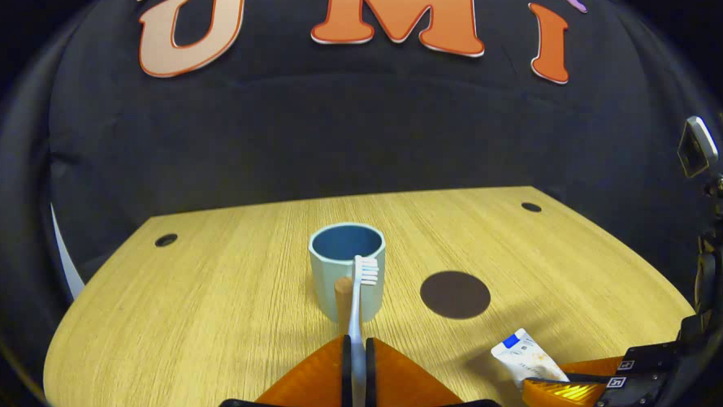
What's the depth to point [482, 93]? 53.7 cm
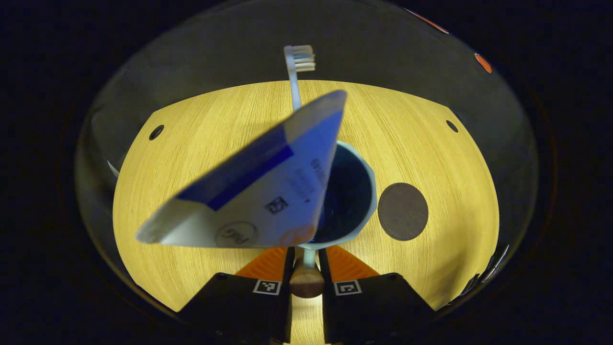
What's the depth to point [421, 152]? 28.5 cm
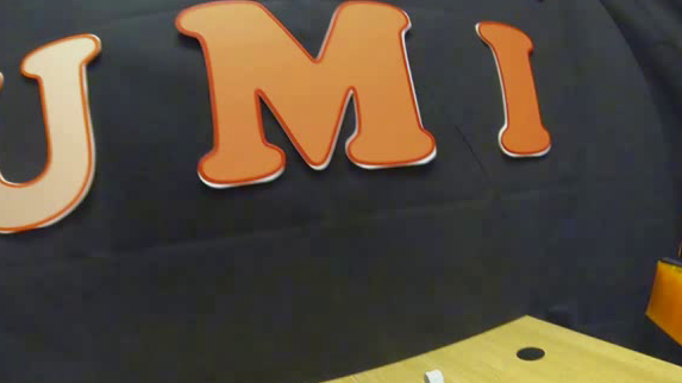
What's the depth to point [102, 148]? 39.2 cm
